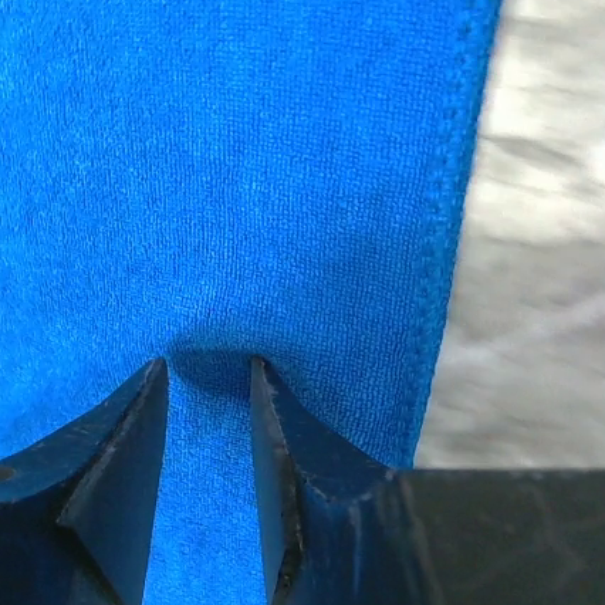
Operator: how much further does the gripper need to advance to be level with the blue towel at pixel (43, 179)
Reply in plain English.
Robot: I'd say 4 cm.
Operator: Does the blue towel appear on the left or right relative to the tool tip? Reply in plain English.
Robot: Should be left.
